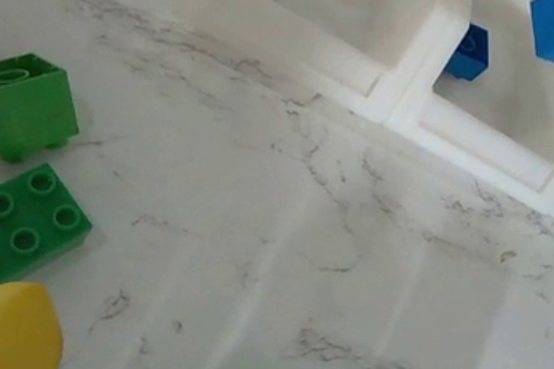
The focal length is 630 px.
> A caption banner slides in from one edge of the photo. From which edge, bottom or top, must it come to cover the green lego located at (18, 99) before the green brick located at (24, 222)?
top
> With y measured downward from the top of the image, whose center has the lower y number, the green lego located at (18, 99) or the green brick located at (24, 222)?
the green lego
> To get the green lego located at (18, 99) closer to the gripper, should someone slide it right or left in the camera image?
right
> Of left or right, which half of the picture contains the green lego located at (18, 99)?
left
